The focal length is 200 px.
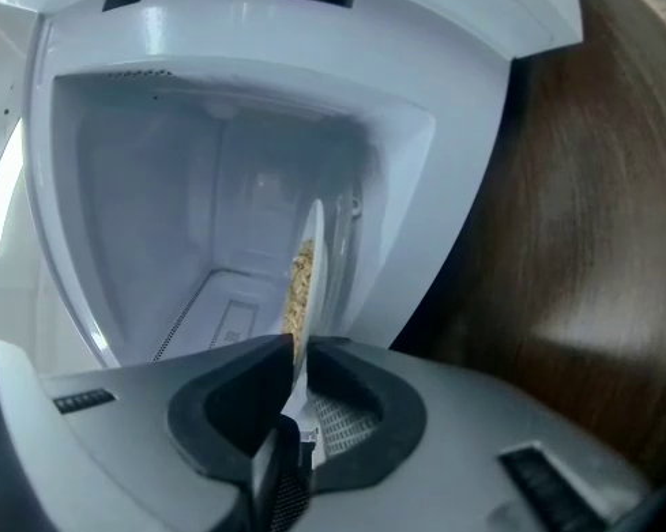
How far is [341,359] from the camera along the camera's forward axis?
0.086 meters

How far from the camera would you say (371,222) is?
11.1cm

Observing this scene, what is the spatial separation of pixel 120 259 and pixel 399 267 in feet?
0.653

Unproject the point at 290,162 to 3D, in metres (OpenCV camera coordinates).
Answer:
(-0.065, -0.165, 0.295)

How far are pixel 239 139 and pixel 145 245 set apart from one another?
205mm

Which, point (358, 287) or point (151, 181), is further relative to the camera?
point (151, 181)

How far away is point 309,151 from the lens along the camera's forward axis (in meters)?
0.285

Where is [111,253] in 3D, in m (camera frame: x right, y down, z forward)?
(-0.163, -0.002, 0.101)

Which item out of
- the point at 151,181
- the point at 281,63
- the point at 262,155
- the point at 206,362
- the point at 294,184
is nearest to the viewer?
the point at 281,63

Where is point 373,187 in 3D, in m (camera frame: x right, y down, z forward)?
(0.025, -0.045, 0.114)

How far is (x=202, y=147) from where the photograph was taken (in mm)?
202

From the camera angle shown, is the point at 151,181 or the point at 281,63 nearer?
the point at 281,63

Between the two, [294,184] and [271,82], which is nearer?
[271,82]

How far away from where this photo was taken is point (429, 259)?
0.291 ft

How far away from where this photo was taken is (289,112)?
110 millimetres

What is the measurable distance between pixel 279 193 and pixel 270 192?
1.7 cm

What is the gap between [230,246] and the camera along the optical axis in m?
0.354

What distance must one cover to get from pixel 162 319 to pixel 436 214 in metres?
0.294

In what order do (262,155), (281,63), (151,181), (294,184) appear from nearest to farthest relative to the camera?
(281,63) → (151,181) → (262,155) → (294,184)

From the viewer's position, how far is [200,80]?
0.196 feet

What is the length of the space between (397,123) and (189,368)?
0.412ft

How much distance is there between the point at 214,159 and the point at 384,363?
0.322m

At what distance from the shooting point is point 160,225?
0.167m
